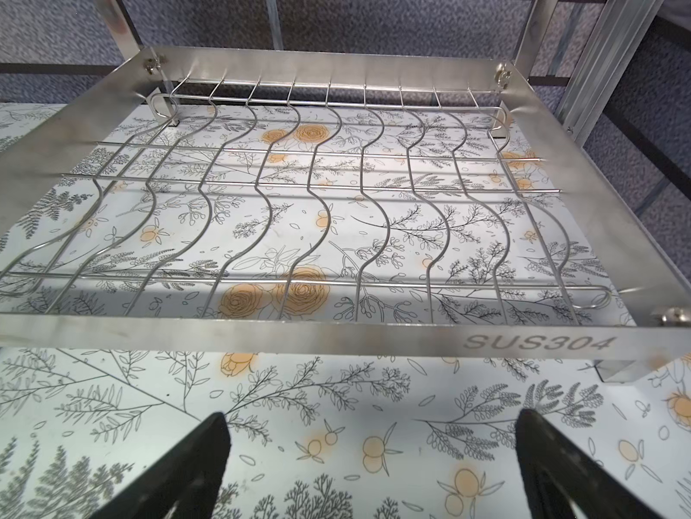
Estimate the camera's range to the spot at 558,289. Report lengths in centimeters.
20 centimeters
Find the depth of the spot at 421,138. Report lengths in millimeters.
328 millimeters
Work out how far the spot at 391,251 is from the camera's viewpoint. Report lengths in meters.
0.23 meters
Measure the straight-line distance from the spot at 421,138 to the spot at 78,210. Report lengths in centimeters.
33 centimeters
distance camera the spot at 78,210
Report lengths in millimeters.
269 millimeters
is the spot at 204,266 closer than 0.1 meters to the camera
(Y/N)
N
